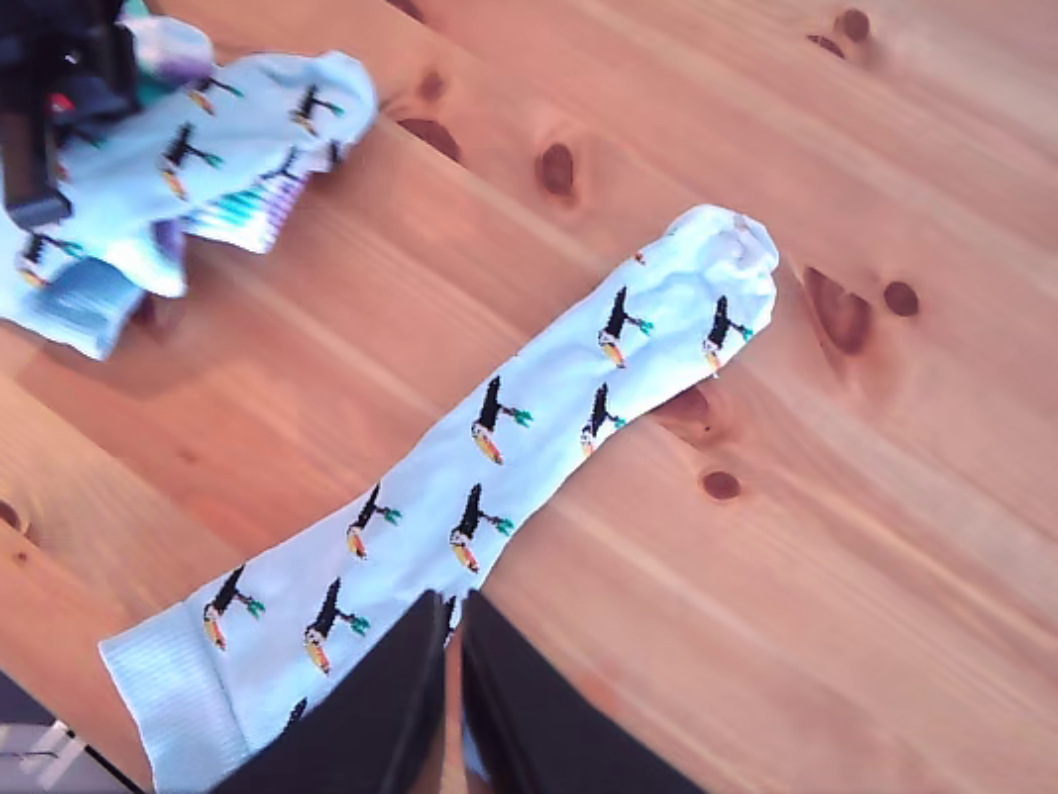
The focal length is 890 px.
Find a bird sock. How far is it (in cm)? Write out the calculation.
Position in the image: (214, 674)
Edges: (142, 733), (774, 268)
Size in pixels = √((774 - 142)² + (733 - 268)²) = 785 px
True size ≈ 29.4 cm
Depth = focal length · true size / size in pixels = 890 · 29.4 / 785 = 33.3 cm
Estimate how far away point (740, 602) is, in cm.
33.8
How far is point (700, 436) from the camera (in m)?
0.354
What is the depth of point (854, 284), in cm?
36.8
